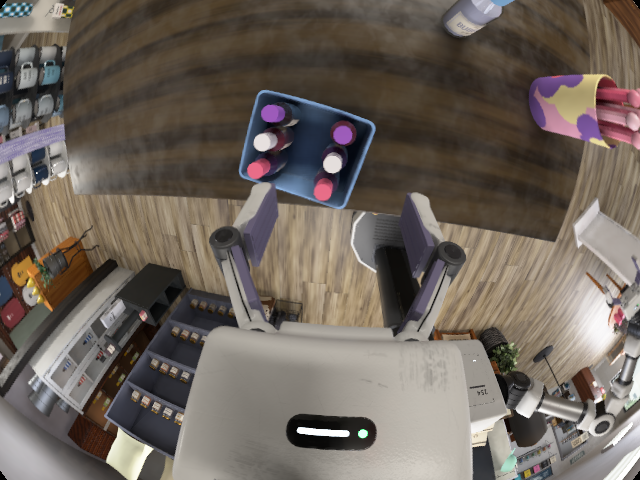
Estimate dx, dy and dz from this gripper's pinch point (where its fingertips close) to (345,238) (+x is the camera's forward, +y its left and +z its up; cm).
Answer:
(165.3, -18.1, -0.5)

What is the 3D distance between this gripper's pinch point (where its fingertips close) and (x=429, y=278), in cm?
6.7

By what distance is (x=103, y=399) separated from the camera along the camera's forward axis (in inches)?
67.06

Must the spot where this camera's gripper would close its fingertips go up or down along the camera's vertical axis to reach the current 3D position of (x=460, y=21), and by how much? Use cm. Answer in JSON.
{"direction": "up", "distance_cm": 26.8}

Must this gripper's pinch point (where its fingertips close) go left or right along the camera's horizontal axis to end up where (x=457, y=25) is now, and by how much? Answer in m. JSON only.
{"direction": "right", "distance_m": 0.175}

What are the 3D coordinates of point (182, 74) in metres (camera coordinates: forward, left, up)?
(0.288, 0.234, 0.282)

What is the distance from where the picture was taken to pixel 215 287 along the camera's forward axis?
2206mm

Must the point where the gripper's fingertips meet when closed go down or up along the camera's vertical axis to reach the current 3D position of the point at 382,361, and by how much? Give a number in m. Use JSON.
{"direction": "down", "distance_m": 0.046}

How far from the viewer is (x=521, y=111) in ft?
0.83

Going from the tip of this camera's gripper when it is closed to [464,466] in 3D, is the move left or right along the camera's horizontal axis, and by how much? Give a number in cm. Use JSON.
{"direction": "right", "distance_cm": 2.1}

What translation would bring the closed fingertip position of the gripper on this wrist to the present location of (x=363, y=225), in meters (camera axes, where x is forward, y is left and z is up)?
(1.311, -0.256, 0.072)

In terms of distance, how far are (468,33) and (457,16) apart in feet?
0.12

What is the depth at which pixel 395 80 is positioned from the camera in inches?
10.82

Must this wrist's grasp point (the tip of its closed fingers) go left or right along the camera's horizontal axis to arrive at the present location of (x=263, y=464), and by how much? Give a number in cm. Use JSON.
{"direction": "left", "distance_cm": 2.3}

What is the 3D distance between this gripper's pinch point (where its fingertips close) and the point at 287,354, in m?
0.10

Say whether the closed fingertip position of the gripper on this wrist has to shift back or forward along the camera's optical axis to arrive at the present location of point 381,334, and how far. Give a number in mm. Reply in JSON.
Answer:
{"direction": "back", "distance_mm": 74}

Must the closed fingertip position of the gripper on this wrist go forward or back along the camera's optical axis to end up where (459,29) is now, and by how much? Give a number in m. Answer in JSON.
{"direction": "forward", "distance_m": 0.059}

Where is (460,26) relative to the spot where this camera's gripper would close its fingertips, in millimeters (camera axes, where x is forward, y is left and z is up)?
(51, -177, 270)

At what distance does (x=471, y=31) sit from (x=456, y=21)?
0.03m

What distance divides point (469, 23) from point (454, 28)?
1.49 inches
